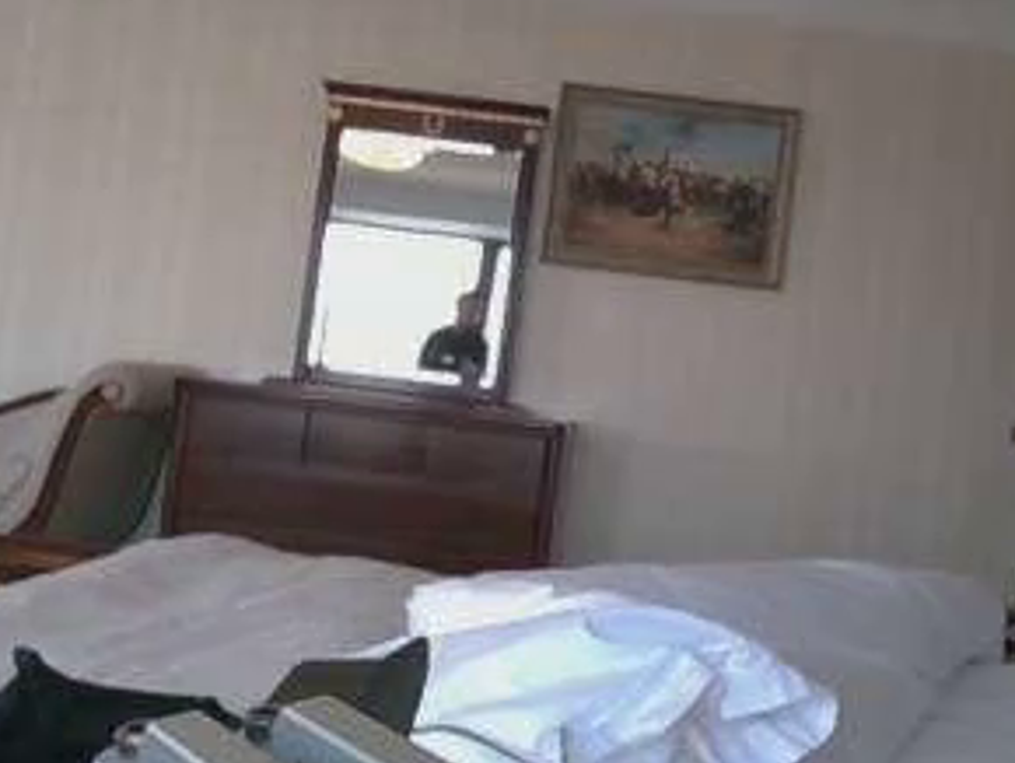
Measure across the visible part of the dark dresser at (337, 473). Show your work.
Actual span ~ 111.5 cm
Edges: (173, 454), (555, 499)
Span in pixels = sqrt((555 - 173)**2 + (499 - 454)**2) = 385 px
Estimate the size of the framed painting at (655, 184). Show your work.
Actual span ~ 75.4 cm
Edges: (554, 172), (787, 200)
Span in pixels = sqrt((787 - 554)**2 + (200 - 172)**2) = 235 px
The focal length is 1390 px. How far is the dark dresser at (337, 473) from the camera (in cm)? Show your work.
Depth = focal length * actual span / span in pixels = 1390 * 111.5 / 385 = 402.6 cm
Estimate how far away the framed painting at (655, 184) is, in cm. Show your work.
Depth = focal length * actual span / span in pixels = 1390 * 75.4 / 235 = 446.0 cm
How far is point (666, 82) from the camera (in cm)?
446.4
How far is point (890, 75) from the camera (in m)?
4.473
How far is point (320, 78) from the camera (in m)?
4.453
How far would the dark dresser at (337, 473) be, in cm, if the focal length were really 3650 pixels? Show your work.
Depth = focal length * actual span / span in pixels = 3650 * 111.5 / 385 = 1057.1 cm
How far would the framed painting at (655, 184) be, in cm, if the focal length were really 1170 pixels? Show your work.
Depth = focal length * actual span / span in pixels = 1170 * 75.4 / 235 = 375.4 cm
